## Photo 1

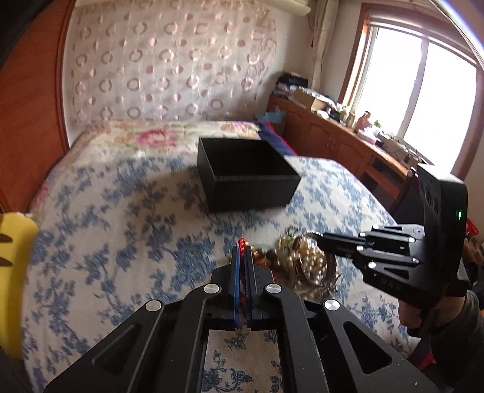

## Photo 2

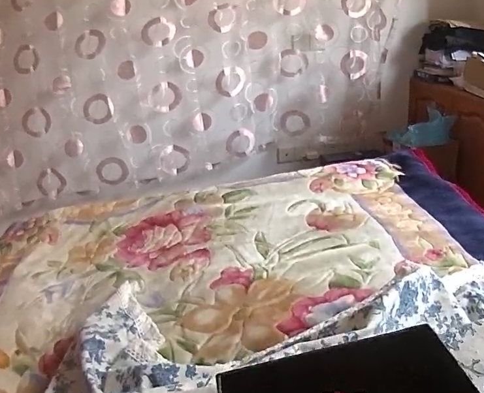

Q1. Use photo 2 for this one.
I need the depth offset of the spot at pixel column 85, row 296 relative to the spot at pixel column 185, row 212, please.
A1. -31.2cm

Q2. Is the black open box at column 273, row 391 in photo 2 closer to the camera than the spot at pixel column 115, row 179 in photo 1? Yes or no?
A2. yes

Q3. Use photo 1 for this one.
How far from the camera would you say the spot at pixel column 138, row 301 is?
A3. 14.2cm

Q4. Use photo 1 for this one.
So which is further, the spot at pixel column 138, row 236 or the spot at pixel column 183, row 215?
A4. the spot at pixel column 183, row 215

